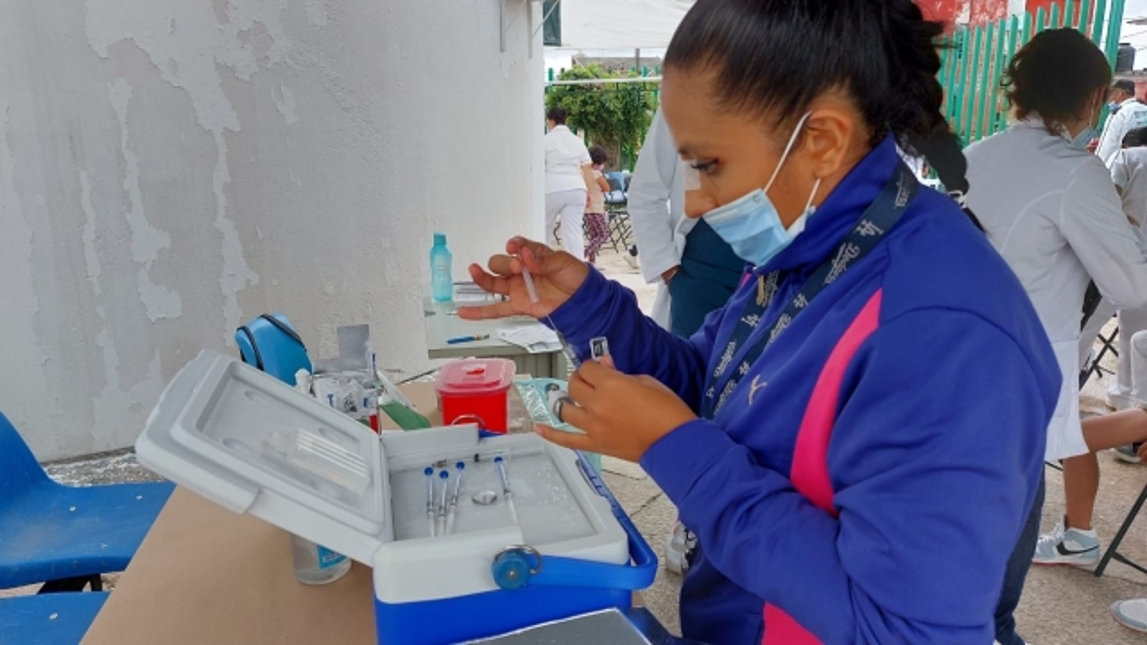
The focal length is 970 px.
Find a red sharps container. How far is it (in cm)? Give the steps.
Position in the image: (475, 393)
Endpoints: (434, 389), (508, 393)
Apparent span = sqrt((508 - 434)**2 + (393 - 389)**2) = 74 px
True span ~ 9.9 cm
Distance = focal length * true span / apparent span = 970 * 9.9 / 74 = 129.8 cm
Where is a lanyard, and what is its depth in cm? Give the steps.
Position in the image: (807, 292)
Endpoints: (701, 414), (914, 178)
Apparent span = sqrt((914 - 701)**2 + (414 - 178)**2) = 318 px
True span ~ 24.9 cm
Distance = focal length * true span / apparent span = 970 * 24.9 / 318 = 76.0 cm
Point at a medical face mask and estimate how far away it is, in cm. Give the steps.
Position in the image: (755, 215)
Endpoints: (728, 244), (807, 115)
Apparent span = sqrt((807 - 728)**2 + (244 - 115)**2) = 151 px
True span ~ 12.7 cm
Distance = focal length * true span / apparent span = 970 * 12.7 / 151 = 81.6 cm
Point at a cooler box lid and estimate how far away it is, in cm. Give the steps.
Position in the image: (271, 454)
Endpoints: (160, 396), (389, 516)
Apparent span = sqrt((389 - 160)**2 + (516 - 396)**2) = 259 px
True span ~ 20.4 cm
Distance = focal length * true span / apparent span = 970 * 20.4 / 259 = 76.4 cm
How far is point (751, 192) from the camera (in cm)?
79.3
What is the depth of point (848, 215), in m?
0.766
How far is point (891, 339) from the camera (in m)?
0.672
